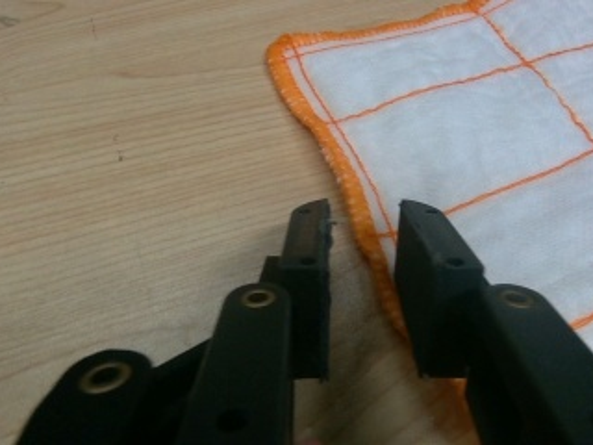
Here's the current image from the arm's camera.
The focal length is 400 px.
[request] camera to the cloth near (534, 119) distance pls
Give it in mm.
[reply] 141 mm
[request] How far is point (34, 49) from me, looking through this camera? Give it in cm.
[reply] 16.1 cm
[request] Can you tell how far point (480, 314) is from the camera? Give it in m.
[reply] 0.067 m
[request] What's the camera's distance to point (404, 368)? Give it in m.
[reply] 0.099 m
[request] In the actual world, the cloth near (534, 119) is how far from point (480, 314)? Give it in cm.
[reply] 10.7 cm
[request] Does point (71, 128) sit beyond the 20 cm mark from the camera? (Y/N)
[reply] N
